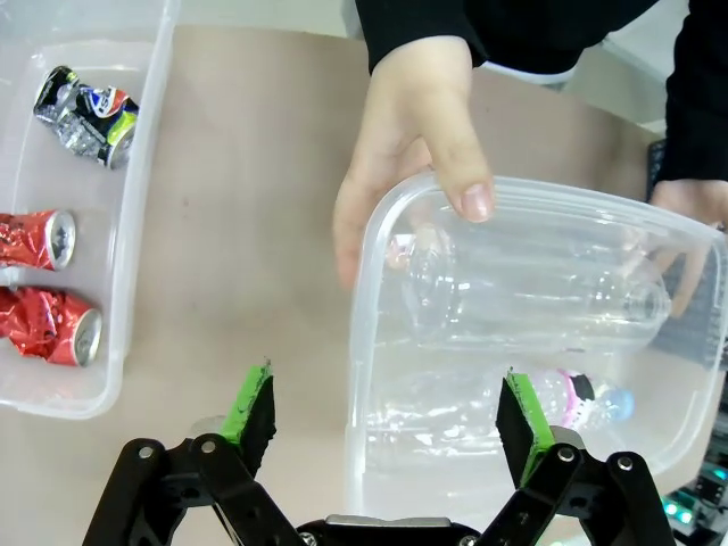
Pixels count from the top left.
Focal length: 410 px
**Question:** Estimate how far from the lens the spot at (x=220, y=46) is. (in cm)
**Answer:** 32.4cm

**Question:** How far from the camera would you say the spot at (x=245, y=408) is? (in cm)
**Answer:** 11.2cm

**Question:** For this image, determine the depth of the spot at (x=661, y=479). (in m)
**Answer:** 0.523m

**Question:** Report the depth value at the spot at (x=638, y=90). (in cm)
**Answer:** 136.5cm

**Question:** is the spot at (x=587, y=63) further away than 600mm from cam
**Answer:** yes

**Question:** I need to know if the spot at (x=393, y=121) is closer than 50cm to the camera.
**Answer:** yes

